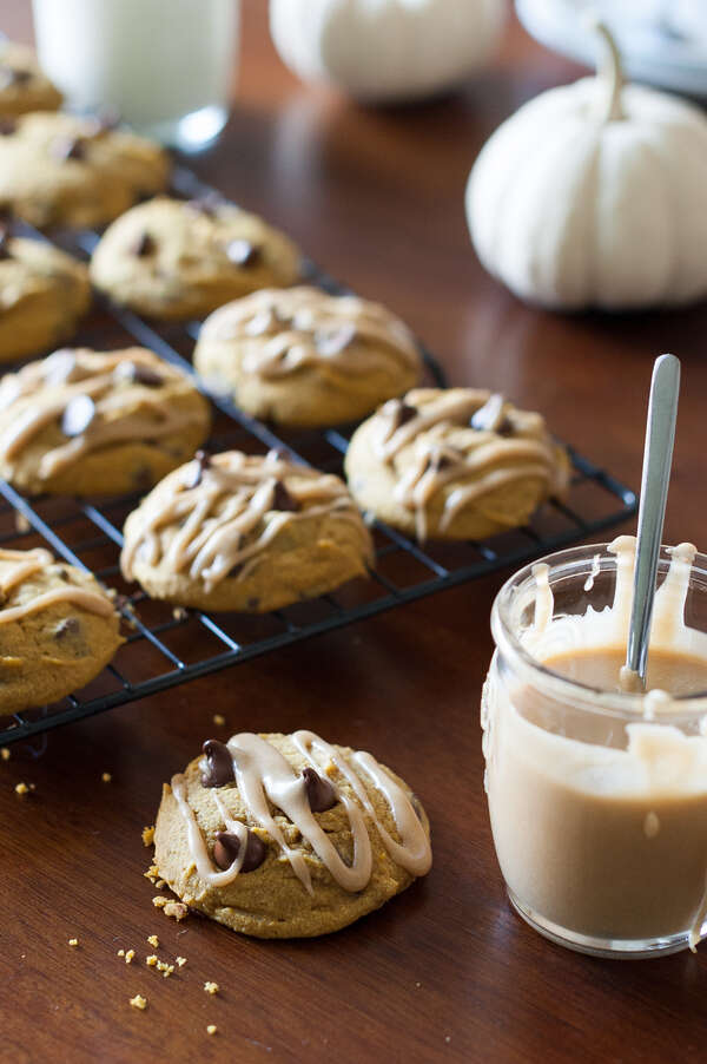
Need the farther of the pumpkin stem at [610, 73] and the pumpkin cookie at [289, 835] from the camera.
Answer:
pumpkin stem
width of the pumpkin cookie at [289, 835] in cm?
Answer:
6.8
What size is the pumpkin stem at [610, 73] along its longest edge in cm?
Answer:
3.6
